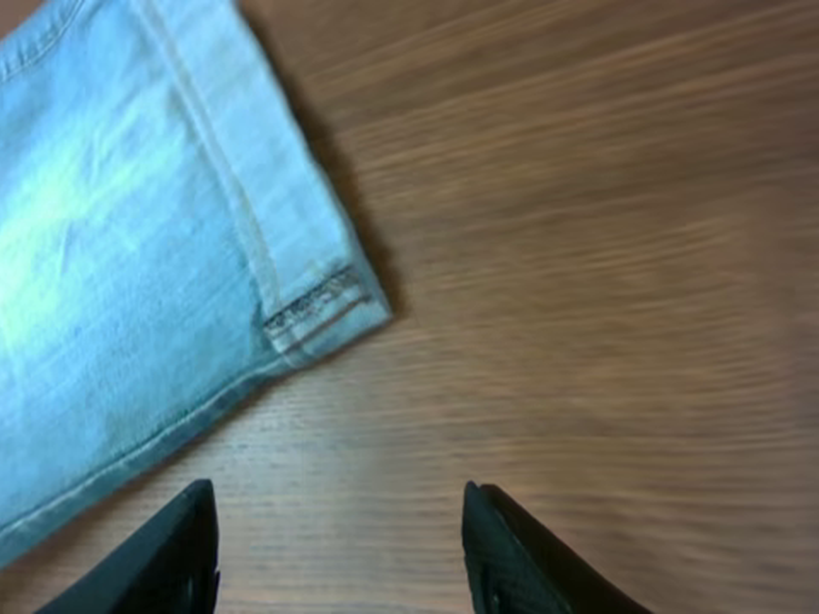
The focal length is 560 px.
axial distance tip to the denim: 0.136 meters
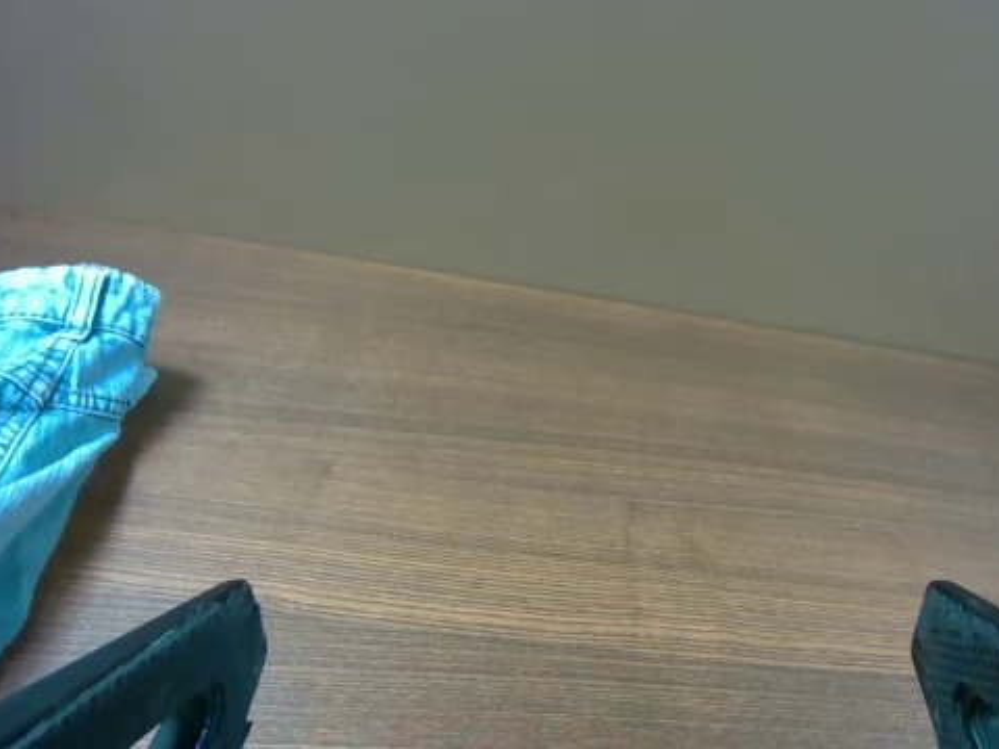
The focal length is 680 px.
axial distance tip to the denim at pixel (40, 375): 0.198 meters
